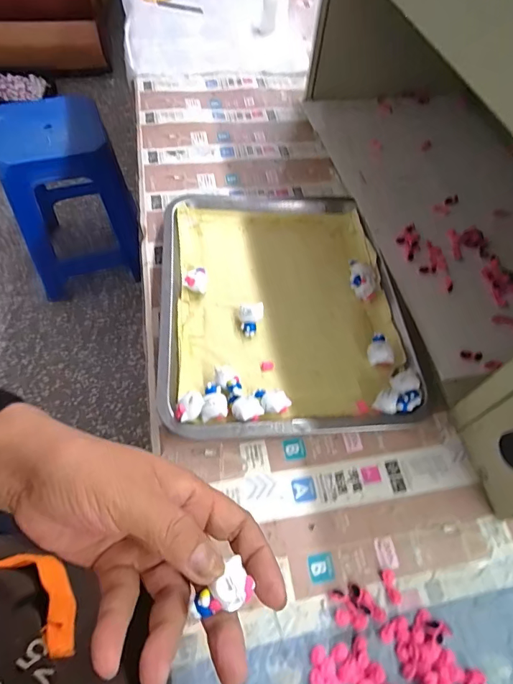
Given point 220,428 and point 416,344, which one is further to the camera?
point 416,344

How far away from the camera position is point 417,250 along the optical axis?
0.494m

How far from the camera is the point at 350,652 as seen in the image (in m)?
0.292

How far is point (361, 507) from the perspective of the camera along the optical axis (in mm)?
349

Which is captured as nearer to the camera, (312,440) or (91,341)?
(312,440)

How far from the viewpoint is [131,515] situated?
8.21 inches

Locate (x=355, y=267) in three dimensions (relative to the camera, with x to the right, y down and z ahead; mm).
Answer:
(114, -86, 473)

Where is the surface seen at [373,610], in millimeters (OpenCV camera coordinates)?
(87, 201, 306)

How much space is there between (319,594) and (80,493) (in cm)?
20.8

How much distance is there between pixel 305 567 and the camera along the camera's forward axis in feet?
1.058

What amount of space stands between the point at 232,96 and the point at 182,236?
359mm

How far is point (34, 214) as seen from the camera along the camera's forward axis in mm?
1099

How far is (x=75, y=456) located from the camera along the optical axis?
8.47 inches

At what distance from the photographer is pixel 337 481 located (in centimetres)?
35.9

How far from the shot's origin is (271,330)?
0.438 m

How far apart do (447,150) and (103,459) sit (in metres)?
0.667

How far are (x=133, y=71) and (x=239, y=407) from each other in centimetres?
66.6

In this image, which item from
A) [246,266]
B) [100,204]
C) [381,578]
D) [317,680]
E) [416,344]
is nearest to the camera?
[317,680]

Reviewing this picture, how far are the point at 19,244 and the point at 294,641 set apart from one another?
61.95 inches

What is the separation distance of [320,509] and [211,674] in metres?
0.138

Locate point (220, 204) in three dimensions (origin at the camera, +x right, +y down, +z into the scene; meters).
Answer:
(-0.045, -0.176, 0.522)

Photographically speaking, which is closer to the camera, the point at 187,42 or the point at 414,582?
the point at 414,582

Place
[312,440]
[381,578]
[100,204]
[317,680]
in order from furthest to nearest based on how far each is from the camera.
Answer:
[100,204] → [312,440] → [381,578] → [317,680]
